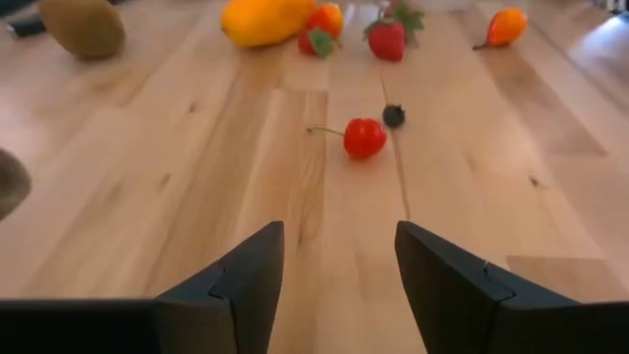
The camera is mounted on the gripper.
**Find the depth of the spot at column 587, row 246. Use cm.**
15.1

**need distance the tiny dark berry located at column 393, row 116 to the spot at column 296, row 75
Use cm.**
10.0

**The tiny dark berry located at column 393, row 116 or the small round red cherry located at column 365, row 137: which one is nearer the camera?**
small round red cherry

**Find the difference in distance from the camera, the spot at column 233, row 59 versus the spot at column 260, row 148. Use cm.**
9.0

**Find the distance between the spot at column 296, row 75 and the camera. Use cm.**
27.1

